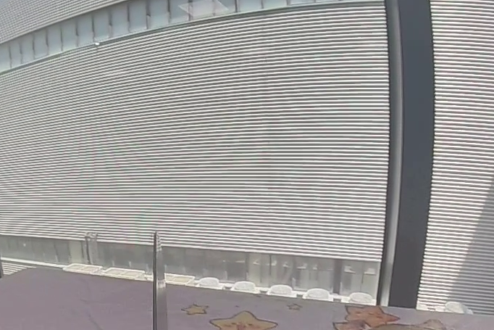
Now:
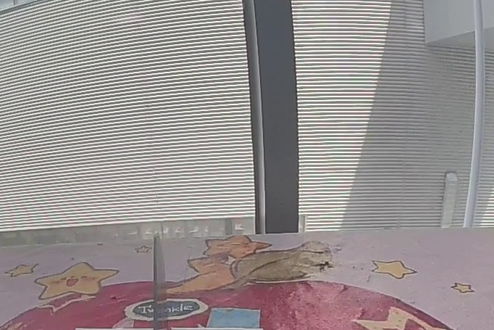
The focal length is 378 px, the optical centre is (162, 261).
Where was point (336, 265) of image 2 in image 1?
out of view
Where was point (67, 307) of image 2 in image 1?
out of view
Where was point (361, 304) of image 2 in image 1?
out of view
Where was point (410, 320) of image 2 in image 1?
out of view
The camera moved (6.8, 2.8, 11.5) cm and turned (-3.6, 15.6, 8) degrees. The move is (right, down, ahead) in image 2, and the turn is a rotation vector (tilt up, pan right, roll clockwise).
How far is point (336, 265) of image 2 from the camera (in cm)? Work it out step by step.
In image 1: out of view, so can't triangulate
Estimated depth ≈ 34.5 cm
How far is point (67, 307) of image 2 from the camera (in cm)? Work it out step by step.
In image 1: out of view, so can't triangulate
Estimated depth ≈ 32.2 cm
